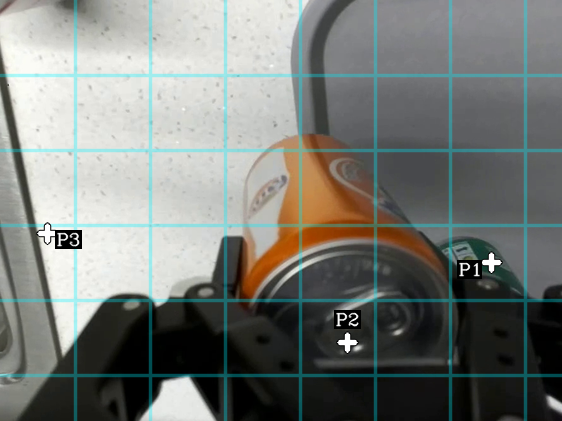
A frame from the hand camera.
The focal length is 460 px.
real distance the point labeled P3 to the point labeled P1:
33 centimeters
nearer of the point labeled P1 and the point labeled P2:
the point labeled P2
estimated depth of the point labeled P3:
36 centimeters
